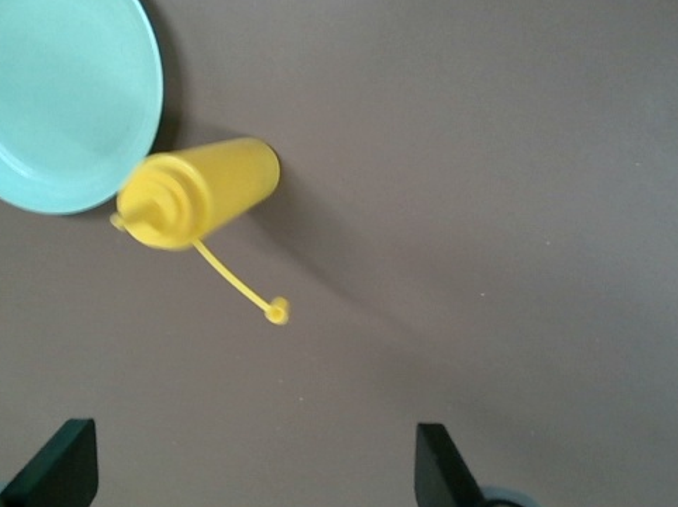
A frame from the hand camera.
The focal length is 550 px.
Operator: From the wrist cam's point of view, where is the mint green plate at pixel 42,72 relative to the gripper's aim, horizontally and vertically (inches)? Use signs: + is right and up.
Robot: (-7.1, 6.1)
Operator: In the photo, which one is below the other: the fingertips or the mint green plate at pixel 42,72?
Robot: The fingertips
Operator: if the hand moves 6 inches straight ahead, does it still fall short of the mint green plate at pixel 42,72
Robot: Yes
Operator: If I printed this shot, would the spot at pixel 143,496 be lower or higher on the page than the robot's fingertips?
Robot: Lower
